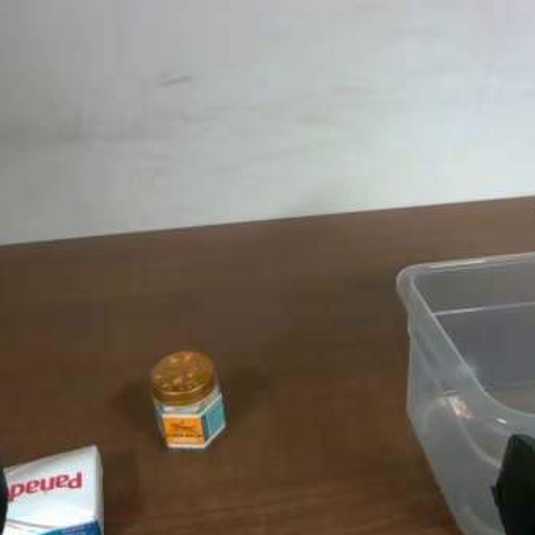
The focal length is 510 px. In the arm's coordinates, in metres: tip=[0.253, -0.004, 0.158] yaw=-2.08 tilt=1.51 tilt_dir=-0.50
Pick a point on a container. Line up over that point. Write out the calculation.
Container: pixel (444, 370)
Going straight down, the gripper lands: below the picture
Offset right in the picture ≈ 0.078 m
Offset up in the picture ≈ 0.112 m
Picture right, in the arm's axes = (cos(yaw), sin(yaw)) = (cos(-2.08), sin(-2.08)) = (-0.487, -0.873)
Picture up, in the arm's axes = (-sin(yaw), cos(yaw)) = (0.873, -0.487)
Move = offset right · picture right + offset up · picture up = 0.078 · (-0.487, -0.873) + 0.112 · (0.873, -0.487) = (0.060, -0.123) m
New position = tip + move = (0.253, -0.004) + (0.060, -0.123) = (0.313, -0.127) m
Length of the move = √(0.060² + (-0.123)²) = 0.137 m
Lined up to begin with (within 0.02 m)? 0.137 ≥ 0.02, so no
